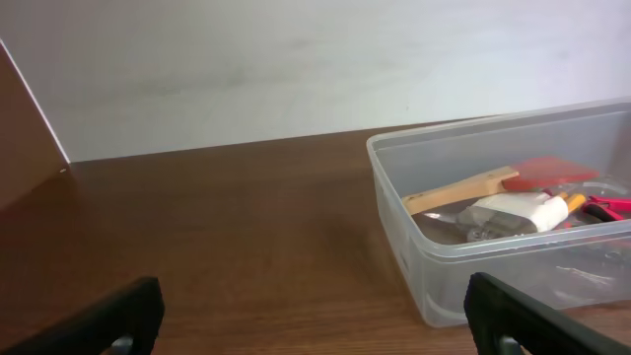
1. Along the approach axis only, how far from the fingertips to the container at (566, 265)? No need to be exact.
roughly 0.10 meters
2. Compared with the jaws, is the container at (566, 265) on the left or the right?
right
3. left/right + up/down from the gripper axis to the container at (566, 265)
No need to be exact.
right 0.17 meters / down 0.08 meters
